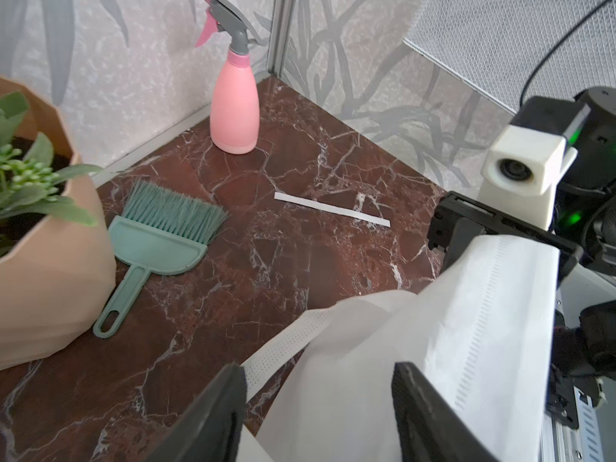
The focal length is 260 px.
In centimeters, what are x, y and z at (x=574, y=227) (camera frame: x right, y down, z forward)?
(24.2, -0.3, 22.4)

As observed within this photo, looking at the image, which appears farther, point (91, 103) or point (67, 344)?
point (91, 103)

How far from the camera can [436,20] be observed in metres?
0.472

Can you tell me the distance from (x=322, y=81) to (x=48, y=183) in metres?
0.626

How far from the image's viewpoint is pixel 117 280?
0.326 meters

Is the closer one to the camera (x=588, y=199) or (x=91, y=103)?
(x=588, y=199)

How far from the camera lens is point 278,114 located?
22.40 inches

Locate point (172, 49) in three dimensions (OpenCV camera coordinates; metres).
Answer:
(-0.213, -0.269, 0.418)

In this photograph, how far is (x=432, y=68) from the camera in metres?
0.532

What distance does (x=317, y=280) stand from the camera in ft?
1.312

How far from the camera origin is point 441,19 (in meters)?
0.467

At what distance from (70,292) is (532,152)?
13.30 inches

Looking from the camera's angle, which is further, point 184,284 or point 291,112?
point 291,112

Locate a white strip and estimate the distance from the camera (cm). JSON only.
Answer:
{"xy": [331, 207], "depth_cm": 48.0}

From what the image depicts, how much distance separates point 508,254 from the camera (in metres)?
0.133

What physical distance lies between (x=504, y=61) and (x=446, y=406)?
0.605 meters

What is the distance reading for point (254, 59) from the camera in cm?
61.1

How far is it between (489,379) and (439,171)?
658 millimetres

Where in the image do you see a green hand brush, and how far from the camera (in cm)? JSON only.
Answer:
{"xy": [161, 236], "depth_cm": 35.9}
